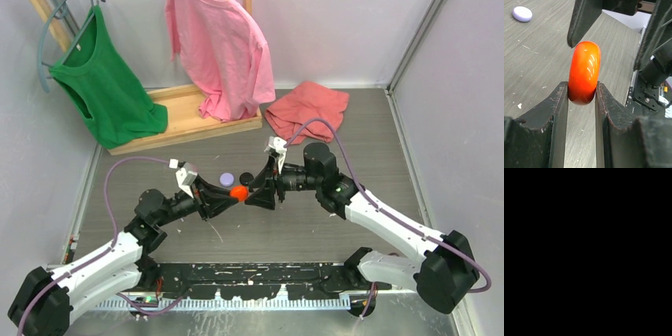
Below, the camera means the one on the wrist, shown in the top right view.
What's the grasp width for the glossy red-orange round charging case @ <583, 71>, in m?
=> 0.020 m
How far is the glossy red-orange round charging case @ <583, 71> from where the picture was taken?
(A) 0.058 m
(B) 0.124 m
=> B
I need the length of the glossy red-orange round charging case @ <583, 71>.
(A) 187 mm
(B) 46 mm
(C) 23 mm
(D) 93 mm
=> B
